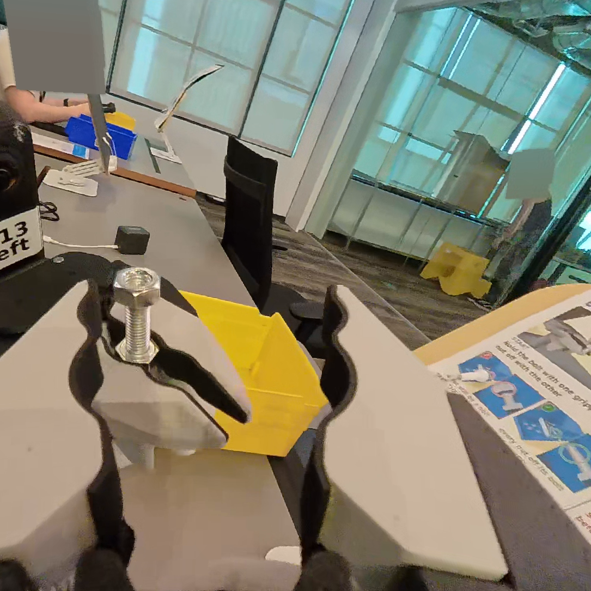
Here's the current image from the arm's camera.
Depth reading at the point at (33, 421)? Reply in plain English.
7.1 centimetres, roughly.
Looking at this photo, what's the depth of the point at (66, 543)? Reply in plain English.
Depth: 5.8 centimetres.
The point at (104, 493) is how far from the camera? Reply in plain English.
Roughly 6.4 centimetres from the viewpoint.
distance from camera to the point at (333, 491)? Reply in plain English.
About 7.0 centimetres.
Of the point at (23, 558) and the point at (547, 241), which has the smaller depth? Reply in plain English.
The point at (23, 558) is closer to the camera.
